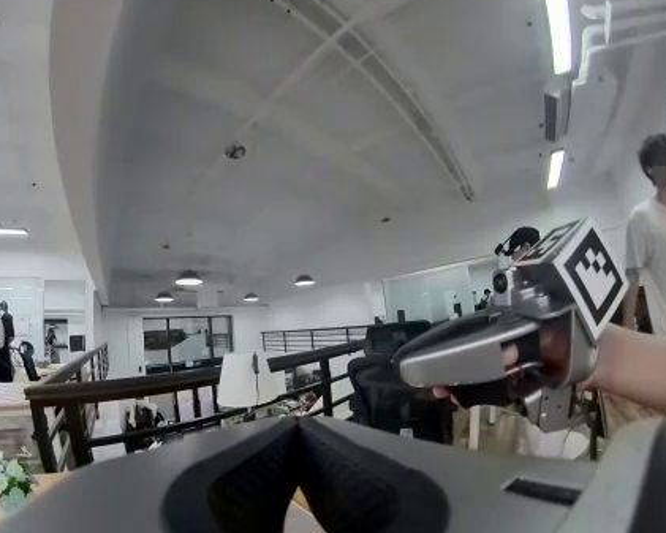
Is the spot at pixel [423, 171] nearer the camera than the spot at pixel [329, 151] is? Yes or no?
no

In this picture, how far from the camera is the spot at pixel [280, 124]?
8.7 ft

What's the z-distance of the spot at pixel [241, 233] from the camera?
16.5 ft

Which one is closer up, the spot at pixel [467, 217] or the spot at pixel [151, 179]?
the spot at pixel [151, 179]

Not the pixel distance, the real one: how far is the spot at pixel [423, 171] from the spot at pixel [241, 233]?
12.5 ft

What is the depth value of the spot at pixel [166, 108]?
6.3 ft

